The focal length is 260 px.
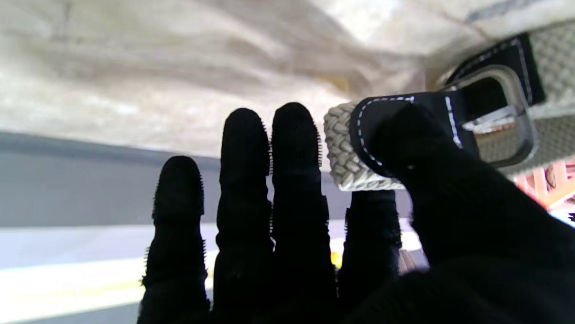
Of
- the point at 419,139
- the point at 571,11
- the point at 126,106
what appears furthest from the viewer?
the point at 126,106

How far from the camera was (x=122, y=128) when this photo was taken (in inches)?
8.94

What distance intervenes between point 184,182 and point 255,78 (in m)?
0.071

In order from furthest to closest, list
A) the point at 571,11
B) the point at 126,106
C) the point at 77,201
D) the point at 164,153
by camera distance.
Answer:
the point at 164,153
the point at 77,201
the point at 126,106
the point at 571,11

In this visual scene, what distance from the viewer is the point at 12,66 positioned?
0.428 ft

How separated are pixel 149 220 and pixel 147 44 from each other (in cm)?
21.4

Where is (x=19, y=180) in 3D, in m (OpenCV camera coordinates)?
(-0.232, 0.016, 0.225)

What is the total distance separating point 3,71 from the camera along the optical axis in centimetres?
13.4

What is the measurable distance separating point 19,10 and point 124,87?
60mm

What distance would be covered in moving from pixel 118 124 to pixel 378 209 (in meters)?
0.213

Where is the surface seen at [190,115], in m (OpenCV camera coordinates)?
(-0.073, -0.035, 0.198)

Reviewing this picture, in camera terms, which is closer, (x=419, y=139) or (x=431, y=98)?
(x=419, y=139)

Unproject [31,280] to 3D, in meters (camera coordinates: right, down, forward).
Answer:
(-0.208, 0.096, 0.210)

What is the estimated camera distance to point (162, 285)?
0.091 metres

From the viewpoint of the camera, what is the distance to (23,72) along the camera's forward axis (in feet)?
0.445

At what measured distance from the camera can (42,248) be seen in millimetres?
219

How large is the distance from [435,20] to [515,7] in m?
0.027

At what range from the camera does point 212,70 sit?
13.7 cm

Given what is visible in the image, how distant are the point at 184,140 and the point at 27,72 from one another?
0.441ft

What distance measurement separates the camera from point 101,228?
0.248m

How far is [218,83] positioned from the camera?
15.1 centimetres

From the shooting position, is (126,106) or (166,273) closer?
(166,273)
